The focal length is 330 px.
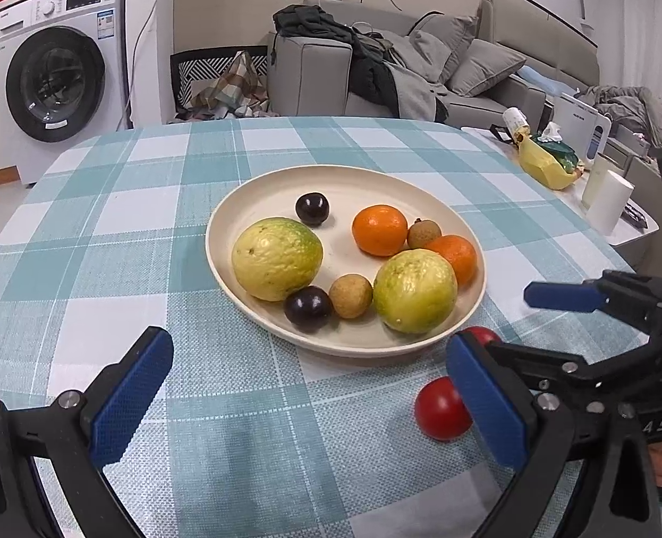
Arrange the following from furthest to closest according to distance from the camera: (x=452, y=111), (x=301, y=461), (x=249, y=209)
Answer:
(x=452, y=111) → (x=249, y=209) → (x=301, y=461)

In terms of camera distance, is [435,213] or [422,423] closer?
[422,423]

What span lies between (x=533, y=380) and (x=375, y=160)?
1.066ft

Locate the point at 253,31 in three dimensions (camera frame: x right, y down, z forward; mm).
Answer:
(-397, -1252, 1363)

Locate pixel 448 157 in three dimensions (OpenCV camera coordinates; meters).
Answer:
(0.171, -0.156, 0.430)

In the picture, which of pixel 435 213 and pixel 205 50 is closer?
pixel 435 213

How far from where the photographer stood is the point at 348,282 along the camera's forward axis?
18.5 centimetres

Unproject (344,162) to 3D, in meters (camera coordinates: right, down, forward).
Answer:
(0.016, -0.123, 0.367)

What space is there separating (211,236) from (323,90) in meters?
1.01

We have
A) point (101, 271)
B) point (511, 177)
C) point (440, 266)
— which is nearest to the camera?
point (440, 266)

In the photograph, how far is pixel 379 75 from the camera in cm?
104.0

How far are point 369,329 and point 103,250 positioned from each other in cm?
20.5

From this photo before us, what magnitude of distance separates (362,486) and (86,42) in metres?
1.37

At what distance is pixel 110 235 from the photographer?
224 mm

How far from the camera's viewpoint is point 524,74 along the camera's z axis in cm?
156.4

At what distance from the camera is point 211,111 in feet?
4.77

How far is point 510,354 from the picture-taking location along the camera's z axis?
134 mm

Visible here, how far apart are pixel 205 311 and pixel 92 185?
0.23 meters

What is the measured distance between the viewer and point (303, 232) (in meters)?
0.18

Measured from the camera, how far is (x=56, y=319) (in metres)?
0.16

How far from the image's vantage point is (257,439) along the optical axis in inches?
5.45

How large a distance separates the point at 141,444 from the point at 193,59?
1770 millimetres

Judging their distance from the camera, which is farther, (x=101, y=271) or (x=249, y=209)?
(x=249, y=209)
